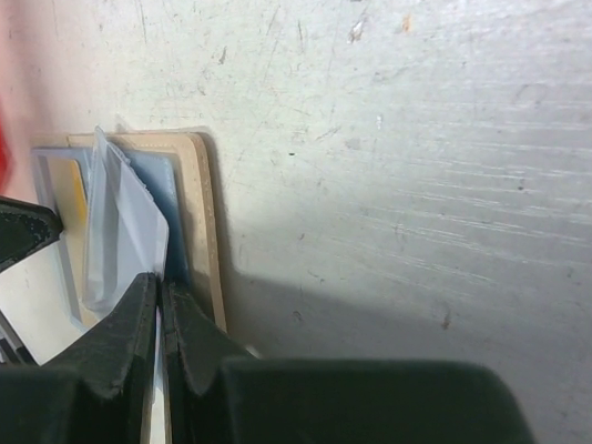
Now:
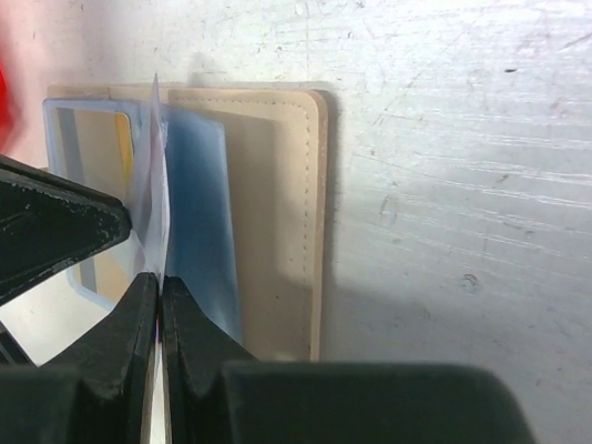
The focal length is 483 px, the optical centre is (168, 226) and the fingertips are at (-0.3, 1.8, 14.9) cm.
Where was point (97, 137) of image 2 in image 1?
[61, 177]
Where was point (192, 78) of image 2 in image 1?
[117, 127]
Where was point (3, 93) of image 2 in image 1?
out of view
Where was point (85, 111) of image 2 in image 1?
[53, 158]
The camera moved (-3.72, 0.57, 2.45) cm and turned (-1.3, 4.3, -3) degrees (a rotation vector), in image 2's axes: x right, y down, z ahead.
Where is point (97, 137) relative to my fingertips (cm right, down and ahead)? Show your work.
Match in image 1: (61, 177)
Lens distortion: small
Corrected for the turn = (61, 177) rotated by (1.3, -4.3, 3) degrees = (25, 158)
Disparity in x = 25 - 97 = -72 px
Pixels from centre = 25 - 168 = -143 px
Depth = (focal length * move right - pixels from centre * move ahead) / disparity = (483 * (-3.72) - (-143) * 2.45) / (-72) = (-1796.76 - (-350.35)) / (-72) = -1446.41 / (-72) = 20.1 cm
Right of the camera = (x - centre x) * depth / focal length = (97 - 168) * 20.1 / 483 = -3.0 cm
Down from the camera = (y - centre y) * depth / focal length = (137 - 226) * 20.1 / 483 = -3.7 cm
Offset = (right, down, depth) - fingertips = (-3.0, -3.7, 20.1) - (-0.3, 1.8, 14.9) = (-2.7, -5.5, 5.2) cm
Would the fingertips close on that exact spot? no
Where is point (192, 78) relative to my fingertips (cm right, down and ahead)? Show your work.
Match in image 1: (117, 127)
Lens distortion: small
Corrected for the turn = (117, 127) rotated by (1.3, -4.3, 3) degrees = (85, 111)
Disparity in x = 85 - 192 = -107 px
Pixels from centre = 85 - 168 = -83 px
Depth = (focal length * move right - pixels from centre * move ahead) / disparity = (483 * (-3.72) - (-83) * 2.45) / (-107) = (-1796.76 - (-203.35)) / (-107) = -1593.41 / (-107) = 14.9 cm
Right of the camera = (x - centre x) * depth / focal length = (192 - 168) * 14.9 / 483 = 0.7 cm
Down from the camera = (y - centre y) * depth / focal length = (78 - 226) * 14.9 / 483 = -4.6 cm
Offset = (right, down, depth) - fingertips = (0.7, -4.6, 14.9) - (-0.3, 1.8, 14.9) = (1.0, -6.4, 0.0) cm
Would the fingertips close on that exact spot? no
